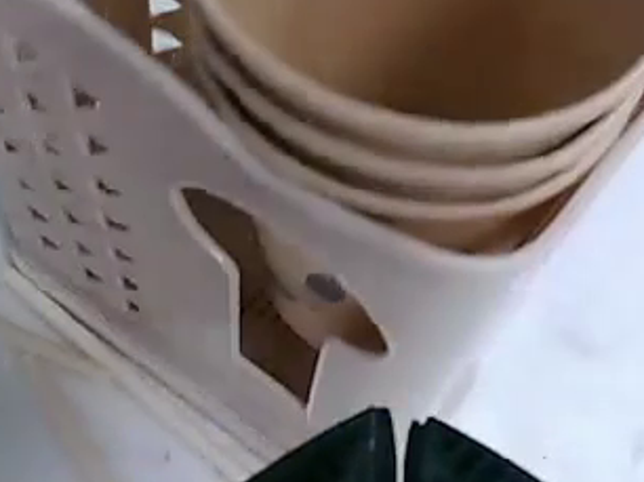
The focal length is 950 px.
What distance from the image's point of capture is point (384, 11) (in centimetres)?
19.3

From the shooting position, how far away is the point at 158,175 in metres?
0.18

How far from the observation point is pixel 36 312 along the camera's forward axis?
0.986 feet

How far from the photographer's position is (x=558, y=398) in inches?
11.94

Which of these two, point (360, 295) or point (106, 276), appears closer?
point (360, 295)

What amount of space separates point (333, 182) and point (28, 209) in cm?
13.5

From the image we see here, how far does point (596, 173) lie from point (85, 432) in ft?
0.60

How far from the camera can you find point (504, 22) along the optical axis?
185 mm

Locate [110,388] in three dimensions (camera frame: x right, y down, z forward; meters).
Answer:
(-0.062, 0.044, 0.289)

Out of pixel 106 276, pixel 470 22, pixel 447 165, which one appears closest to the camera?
pixel 447 165

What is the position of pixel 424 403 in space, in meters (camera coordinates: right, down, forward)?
(0.022, 0.035, 0.206)

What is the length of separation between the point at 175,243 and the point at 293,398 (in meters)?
0.05

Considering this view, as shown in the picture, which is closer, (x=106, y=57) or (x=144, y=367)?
(x=106, y=57)

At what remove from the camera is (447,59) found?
0.653ft

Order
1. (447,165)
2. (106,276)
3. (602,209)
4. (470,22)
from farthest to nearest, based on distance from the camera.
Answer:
(602,209) > (106,276) > (470,22) > (447,165)

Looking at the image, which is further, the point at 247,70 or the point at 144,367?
the point at 144,367

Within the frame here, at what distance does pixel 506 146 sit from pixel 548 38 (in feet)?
0.17

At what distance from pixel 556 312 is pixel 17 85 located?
0.19 m

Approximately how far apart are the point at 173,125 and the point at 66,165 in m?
0.06

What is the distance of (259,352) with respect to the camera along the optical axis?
0.23m

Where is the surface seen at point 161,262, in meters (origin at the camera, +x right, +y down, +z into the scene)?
(-0.036, 0.005, 0.222)

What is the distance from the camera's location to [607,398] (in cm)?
30.4

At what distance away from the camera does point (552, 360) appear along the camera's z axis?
310mm
